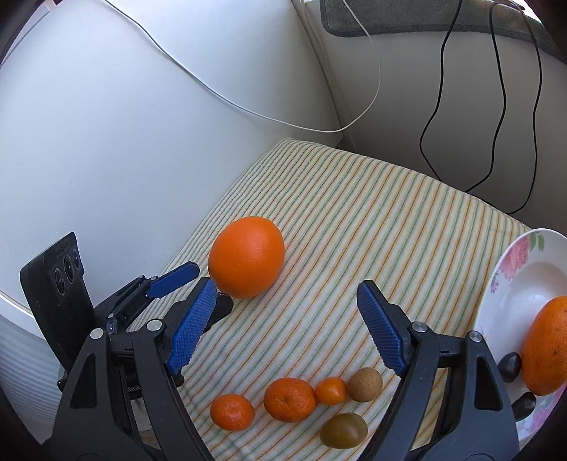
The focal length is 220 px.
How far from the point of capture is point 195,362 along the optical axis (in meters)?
0.178

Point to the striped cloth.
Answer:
(389,212)

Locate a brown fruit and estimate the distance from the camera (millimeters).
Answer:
(364, 383), 109 millimeters

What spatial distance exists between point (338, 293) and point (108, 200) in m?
0.261

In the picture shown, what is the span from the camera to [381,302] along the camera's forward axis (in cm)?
8.2

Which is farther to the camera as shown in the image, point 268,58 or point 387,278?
point 268,58

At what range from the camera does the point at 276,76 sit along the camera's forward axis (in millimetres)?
278

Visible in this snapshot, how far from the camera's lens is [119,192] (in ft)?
0.645

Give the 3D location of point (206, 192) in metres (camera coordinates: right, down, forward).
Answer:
(-0.108, -0.043, 0.283)

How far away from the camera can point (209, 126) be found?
24.8cm

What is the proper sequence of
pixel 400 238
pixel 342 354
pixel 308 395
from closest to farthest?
pixel 308 395, pixel 342 354, pixel 400 238

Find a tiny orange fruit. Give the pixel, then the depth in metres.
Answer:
[330,390], 0.114 metres

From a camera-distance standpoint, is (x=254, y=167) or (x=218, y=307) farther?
(x=254, y=167)

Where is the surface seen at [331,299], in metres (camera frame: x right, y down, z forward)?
(0.038, 0.062, 0.170)

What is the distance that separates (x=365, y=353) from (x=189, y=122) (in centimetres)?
29.6

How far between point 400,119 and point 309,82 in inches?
6.60

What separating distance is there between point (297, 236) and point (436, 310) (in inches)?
5.74

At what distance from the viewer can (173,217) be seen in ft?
0.863

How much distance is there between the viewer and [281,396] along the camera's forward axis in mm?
116

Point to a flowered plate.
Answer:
(513, 262)

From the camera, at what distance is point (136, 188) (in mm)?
211
